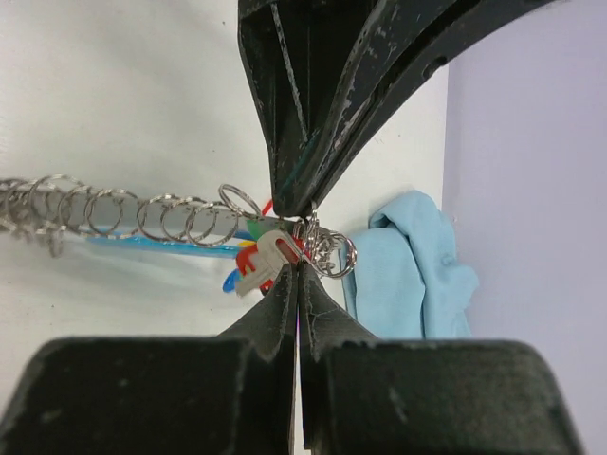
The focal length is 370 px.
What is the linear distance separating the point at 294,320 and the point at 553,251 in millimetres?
626

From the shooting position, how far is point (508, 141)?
66.0cm

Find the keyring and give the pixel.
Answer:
(104, 213)

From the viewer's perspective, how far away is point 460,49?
0.375ft

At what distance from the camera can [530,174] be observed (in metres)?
0.623

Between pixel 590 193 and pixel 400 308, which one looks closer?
pixel 400 308

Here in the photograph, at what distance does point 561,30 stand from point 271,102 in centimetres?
74.4

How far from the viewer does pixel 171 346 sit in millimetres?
34

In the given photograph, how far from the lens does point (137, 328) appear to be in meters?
0.251

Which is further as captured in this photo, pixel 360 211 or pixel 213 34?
pixel 360 211

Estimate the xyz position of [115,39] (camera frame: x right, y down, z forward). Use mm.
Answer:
(-127, -128, 247)

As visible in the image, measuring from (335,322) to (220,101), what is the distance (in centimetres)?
27.1

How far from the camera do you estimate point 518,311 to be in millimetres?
588

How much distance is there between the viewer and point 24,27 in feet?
0.686

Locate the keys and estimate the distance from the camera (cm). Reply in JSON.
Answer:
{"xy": [270, 254], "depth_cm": 16.1}

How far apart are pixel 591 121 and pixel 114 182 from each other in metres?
0.688

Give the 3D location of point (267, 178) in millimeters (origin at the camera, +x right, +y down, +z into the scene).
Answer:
(-33, -47, 350)

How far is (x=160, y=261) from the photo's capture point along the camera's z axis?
0.266 metres

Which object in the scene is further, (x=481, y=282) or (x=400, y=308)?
(x=481, y=282)
